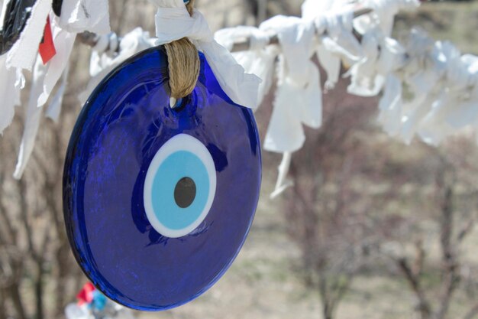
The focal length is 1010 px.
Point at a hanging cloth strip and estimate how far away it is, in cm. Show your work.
Pixel: (253, 55)
Edge pixels: (234, 27), (272, 84)
Span in the image = √((272 - 234)² + (84 - 27)²) = 69 px
True span ≈ 6.7 cm
Depth = focal length × true span / span in the image = 1010 × 6.7 / 69 = 98.1 cm
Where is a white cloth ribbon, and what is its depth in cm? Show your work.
Pixel: (31, 118)
Edge pixels: (19, 178), (40, 57)
Span in the image = √((40 - 19)² + (178 - 57)²) = 123 px
True span ≈ 10.2 cm
Depth = focal length × true span / span in the image = 1010 × 10.2 / 123 = 83.8 cm
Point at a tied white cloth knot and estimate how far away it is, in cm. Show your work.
Pixel: (293, 91)
Edge pixels: (285, 189), (298, 17)
Span in the image = √((298 - 285)² + (189 - 17)²) = 172 px
True span ≈ 17.6 cm
Depth = focal length × true span / span in the image = 1010 × 17.6 / 172 = 103.3 cm
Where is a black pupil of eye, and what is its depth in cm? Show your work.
Pixel: (185, 192)
Edge pixels: (182, 207), (187, 177)
Span in the image = √((187 - 182)² + (207 - 177)²) = 30 px
True span ≈ 2.1 cm
Depth = focal length × true span / span in the image = 1010 × 2.1 / 30 = 70.7 cm
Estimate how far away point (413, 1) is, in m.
1.04
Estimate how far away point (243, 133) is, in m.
0.75
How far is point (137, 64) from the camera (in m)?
0.69
